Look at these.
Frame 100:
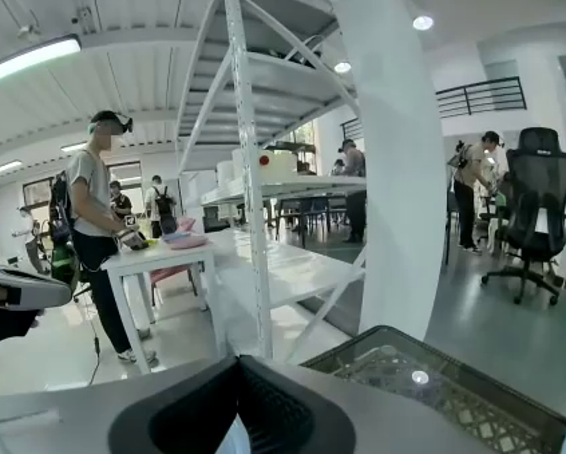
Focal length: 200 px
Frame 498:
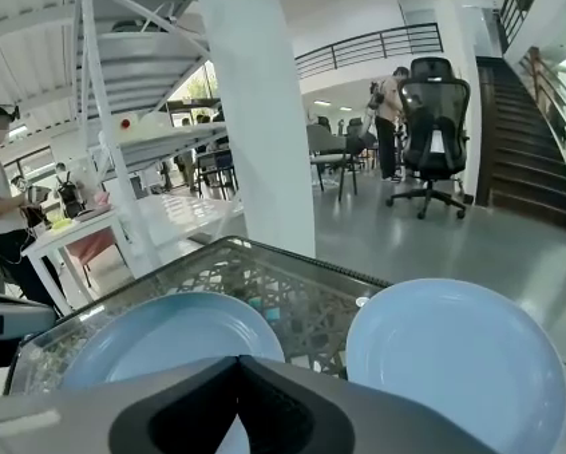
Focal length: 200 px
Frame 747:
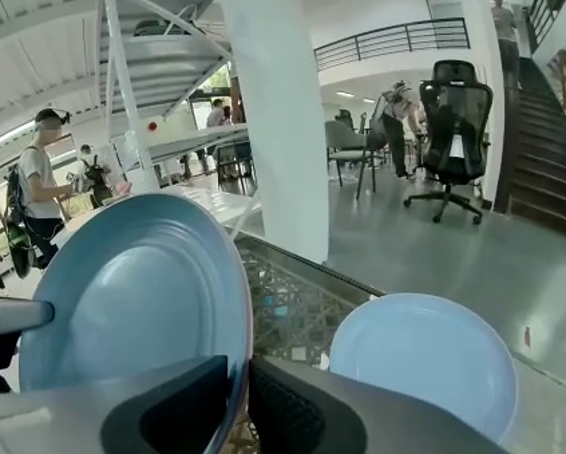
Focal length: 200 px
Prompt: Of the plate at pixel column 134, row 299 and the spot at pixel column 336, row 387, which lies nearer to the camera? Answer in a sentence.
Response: Comparing the plate at pixel column 134, row 299 with the spot at pixel column 336, row 387, the nearer to the camera is the spot at pixel column 336, row 387.

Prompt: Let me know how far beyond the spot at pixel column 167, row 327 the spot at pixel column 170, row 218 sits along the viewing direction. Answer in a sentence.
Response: The depth offset of the spot at pixel column 170, row 218 relative to the spot at pixel column 167, row 327 is 0.9 inches.

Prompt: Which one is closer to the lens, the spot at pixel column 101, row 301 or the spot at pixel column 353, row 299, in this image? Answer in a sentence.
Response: Comparing the spot at pixel column 101, row 301 and the spot at pixel column 353, row 299, the smaller distance from the camera belongs to the spot at pixel column 101, row 301.

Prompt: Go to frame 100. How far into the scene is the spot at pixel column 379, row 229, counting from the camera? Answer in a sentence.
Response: The estimated depth of the spot at pixel column 379, row 229 from the camera is 28.4 inches.

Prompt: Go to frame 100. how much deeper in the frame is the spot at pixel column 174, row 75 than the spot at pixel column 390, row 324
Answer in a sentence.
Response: The depth offset of the spot at pixel column 174, row 75 relative to the spot at pixel column 390, row 324 is 61.5 inches.

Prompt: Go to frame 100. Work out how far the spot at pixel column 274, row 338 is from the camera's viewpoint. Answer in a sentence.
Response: Seen from the camera, the spot at pixel column 274, row 338 lies at a depth of 42.0 inches.

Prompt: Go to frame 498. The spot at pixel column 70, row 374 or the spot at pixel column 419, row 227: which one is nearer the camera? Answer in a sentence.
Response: Comparing how far the spot at pixel column 70, row 374 and the spot at pixel column 419, row 227 are from the camera, the nearer is the spot at pixel column 70, row 374.

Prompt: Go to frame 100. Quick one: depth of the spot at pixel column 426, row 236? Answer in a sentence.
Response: Looking through the camera, the spot at pixel column 426, row 236 is about 23.4 inches away.

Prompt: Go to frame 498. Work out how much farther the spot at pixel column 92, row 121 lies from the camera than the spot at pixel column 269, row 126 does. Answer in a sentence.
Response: The depth of the spot at pixel column 92, row 121 exceeds that of the spot at pixel column 269, row 126 by 11.7 inches.

